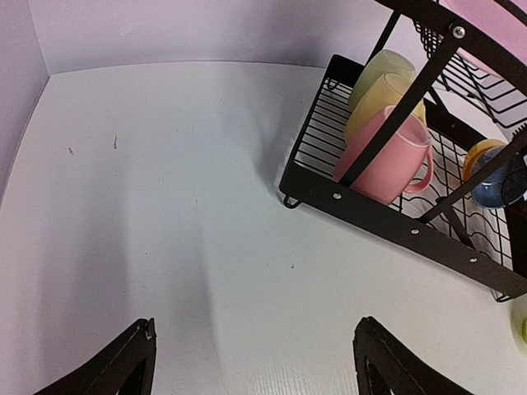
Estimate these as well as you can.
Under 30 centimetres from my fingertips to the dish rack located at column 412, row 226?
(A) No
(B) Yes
(B) Yes
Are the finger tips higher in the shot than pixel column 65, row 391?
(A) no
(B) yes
(B) yes
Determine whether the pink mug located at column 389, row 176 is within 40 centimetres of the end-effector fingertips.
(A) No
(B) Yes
(B) Yes
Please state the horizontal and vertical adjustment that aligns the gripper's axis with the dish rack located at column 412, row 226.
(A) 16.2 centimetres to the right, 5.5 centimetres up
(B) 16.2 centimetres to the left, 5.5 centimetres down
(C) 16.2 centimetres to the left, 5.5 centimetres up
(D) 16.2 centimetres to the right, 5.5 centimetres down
(D) 16.2 centimetres to the right, 5.5 centimetres down
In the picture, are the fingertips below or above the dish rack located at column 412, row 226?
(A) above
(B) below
(B) below
